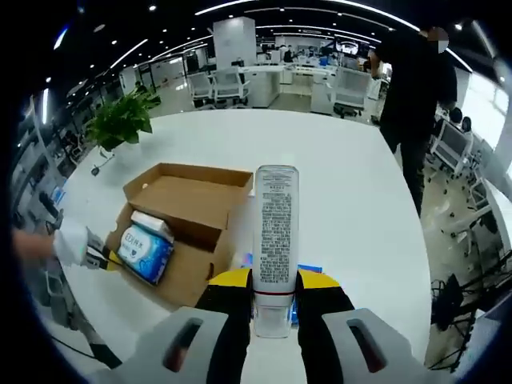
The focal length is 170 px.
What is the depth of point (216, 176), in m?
0.401
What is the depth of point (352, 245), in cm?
33.3
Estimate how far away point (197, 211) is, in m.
0.306
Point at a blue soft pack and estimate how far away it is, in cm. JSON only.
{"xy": [146, 252], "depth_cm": 26.4}
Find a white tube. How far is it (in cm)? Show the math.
Location: (276, 232)
Edges: (253, 250), (297, 252)
Size in the image = sqrt((297 - 253)^2 + (252 - 250)^2) = 44 px
True size: about 2.6 cm
Depth = focal length * true size / size in the image = 170 * 2.6 / 44 = 10.0 cm
